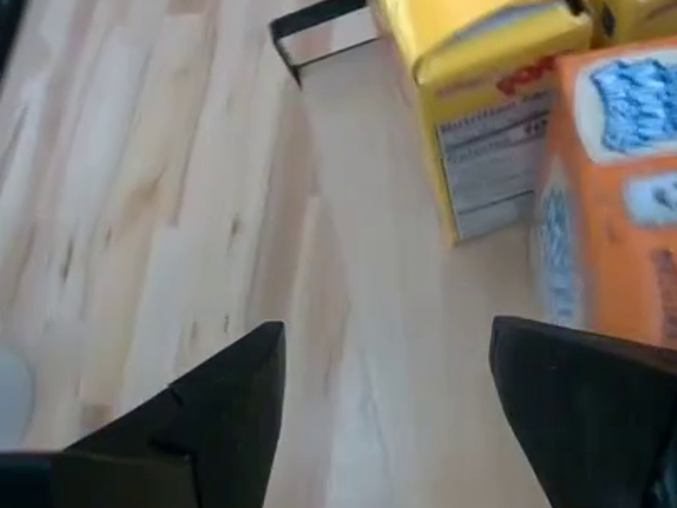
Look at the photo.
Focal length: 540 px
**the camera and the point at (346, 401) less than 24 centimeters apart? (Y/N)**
N

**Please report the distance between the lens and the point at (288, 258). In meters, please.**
About 0.423 meters

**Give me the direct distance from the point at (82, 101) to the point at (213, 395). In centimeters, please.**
About 53.0 centimeters

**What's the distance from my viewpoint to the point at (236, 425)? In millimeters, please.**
About 74 millimeters

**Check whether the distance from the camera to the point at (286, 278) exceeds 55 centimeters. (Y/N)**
N

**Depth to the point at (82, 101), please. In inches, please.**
About 20.5 inches

